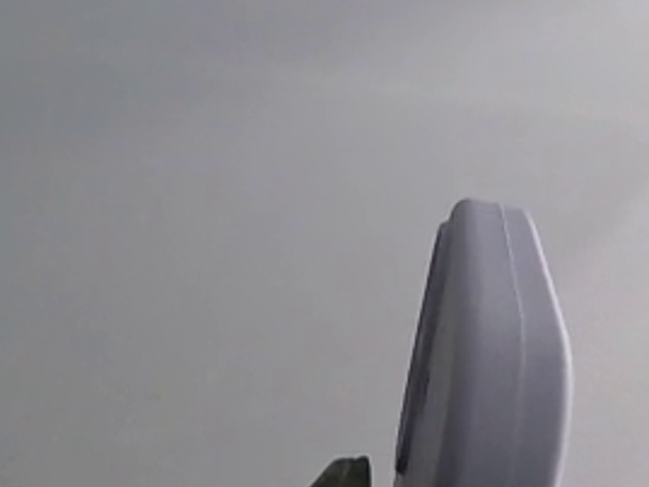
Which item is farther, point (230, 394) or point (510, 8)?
point (510, 8)

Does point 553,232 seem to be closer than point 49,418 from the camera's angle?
No

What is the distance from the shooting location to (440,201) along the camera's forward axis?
723 mm

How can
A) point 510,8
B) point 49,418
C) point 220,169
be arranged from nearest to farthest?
1. point 49,418
2. point 220,169
3. point 510,8

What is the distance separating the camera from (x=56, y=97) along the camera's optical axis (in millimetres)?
709

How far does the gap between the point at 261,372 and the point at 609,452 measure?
276 mm

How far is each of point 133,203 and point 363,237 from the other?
6.49 inches

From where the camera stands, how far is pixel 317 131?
727 mm

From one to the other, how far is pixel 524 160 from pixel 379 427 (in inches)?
9.29

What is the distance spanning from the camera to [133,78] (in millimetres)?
720

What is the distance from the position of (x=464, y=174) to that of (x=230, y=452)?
27.2cm

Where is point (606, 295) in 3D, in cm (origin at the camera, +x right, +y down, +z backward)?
(22.1, 4.0, -72.4)

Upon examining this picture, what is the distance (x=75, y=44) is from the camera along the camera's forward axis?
2.358ft

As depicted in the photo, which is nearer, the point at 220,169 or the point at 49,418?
the point at 49,418

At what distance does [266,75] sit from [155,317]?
19.7cm

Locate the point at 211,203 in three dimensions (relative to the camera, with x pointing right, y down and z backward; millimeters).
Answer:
(-80, -27, -707)

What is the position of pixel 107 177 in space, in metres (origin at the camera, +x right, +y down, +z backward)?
(-0.151, -0.045, -0.703)

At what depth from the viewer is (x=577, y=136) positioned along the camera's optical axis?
74.7cm

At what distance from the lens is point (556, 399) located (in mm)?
94

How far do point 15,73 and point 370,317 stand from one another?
0.300 metres

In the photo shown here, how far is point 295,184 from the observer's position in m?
0.715

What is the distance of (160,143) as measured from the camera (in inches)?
28.06

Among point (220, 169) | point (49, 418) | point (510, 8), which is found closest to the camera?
point (49, 418)
